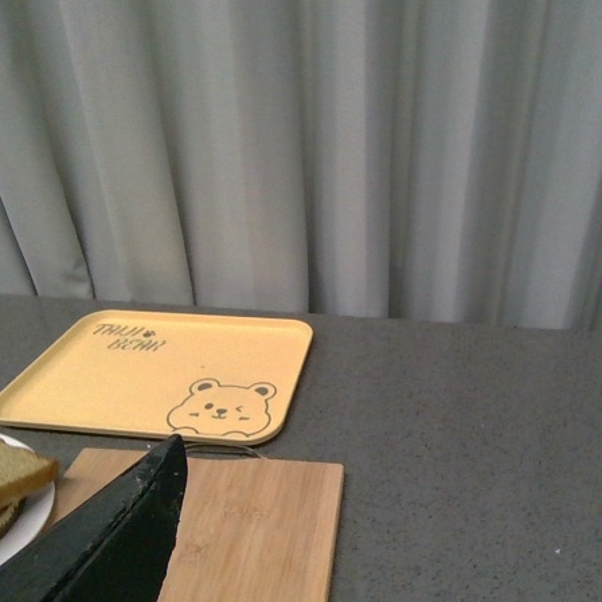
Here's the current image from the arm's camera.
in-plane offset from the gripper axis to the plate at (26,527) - 261 mm to the left, 270 mm down.
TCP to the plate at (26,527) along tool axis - 202 mm.
